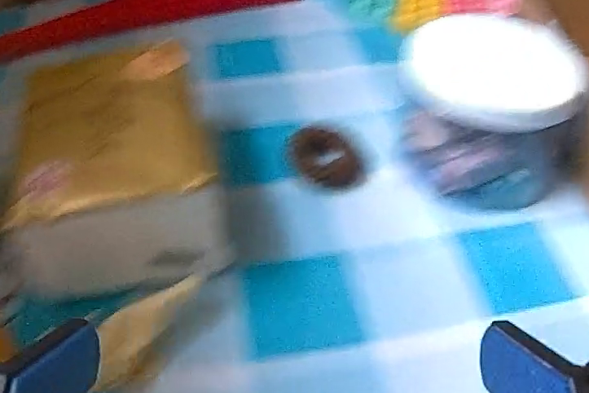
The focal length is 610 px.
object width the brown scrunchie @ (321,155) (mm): 45
